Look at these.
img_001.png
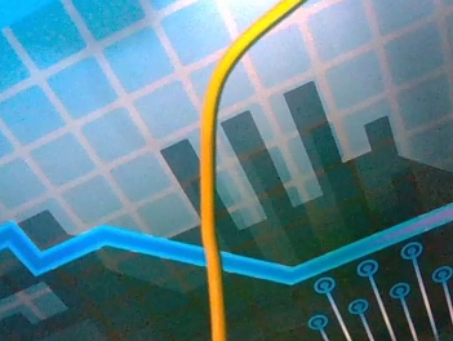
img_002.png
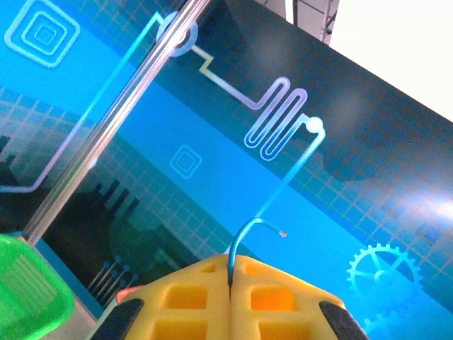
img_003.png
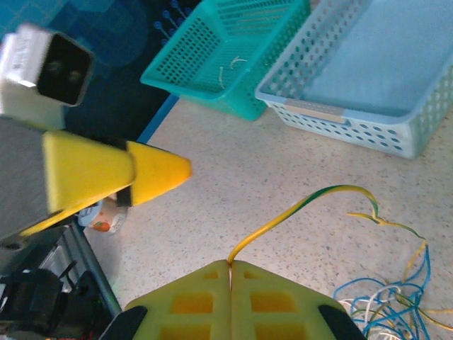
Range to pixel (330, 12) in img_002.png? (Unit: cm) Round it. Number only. 274
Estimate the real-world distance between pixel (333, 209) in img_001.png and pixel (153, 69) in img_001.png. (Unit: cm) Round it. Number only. 16
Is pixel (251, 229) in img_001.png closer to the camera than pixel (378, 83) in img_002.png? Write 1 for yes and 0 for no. 1
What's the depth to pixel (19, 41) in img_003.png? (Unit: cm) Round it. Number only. 17
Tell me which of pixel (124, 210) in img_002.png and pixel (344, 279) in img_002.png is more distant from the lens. pixel (124, 210) in img_002.png
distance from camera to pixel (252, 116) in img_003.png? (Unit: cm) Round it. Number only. 48
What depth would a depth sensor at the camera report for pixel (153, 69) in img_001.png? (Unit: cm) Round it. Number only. 30
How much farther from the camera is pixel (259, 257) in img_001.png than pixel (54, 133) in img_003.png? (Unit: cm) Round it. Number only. 27
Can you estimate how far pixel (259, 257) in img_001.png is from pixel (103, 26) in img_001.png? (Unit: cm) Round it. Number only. 20
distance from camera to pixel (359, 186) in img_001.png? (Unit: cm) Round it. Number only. 36
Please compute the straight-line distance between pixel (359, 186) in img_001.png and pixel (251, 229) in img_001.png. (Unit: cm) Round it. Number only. 8
